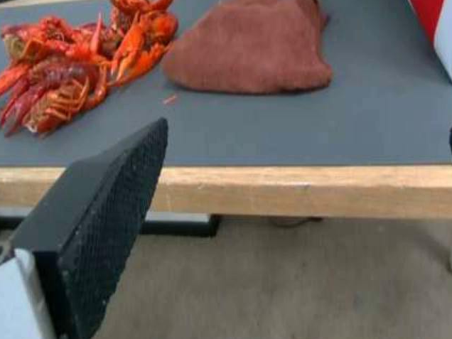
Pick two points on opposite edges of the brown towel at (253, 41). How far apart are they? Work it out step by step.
Real span ≈ 14.6 cm
Opposite edges: (175, 41), (320, 41)
Apparent span = 320 − 175 = 145 px
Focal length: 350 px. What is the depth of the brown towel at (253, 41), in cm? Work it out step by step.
Depth = focal length × real span ÷ apparent span = 350 × 14.6 ÷ 145 = 35.2 cm
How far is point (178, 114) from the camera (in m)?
0.307
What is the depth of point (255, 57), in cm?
32.9
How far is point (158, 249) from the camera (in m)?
1.242
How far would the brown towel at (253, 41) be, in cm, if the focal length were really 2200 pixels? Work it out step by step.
Depth = focal length × real span ÷ apparent span = 2200 × 14.6 ÷ 145 = 221.5 cm
